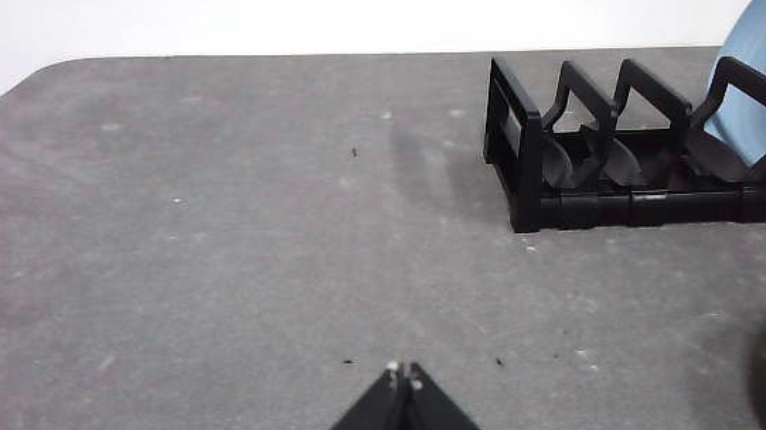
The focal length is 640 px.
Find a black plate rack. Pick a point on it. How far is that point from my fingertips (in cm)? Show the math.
Where the fingertips would meet: at (403, 385), depth ≈ 13.3 cm
Black plate rack: at (596, 176), depth ≈ 41.1 cm
Ahead = object depth - fingertip depth = 41.1 - 13.3 = 27.8 cm
Right of the fingertips ≈ 12.3 cm
Down from the fingertips ≈ -7.8 cm
Straight-line distance = √(ahead² + right² + down²) = √(27.8² + 12.3² + (-7.8)²) = 31.4 cm
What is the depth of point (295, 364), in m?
0.305
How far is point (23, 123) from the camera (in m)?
0.561
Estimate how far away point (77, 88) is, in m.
0.643
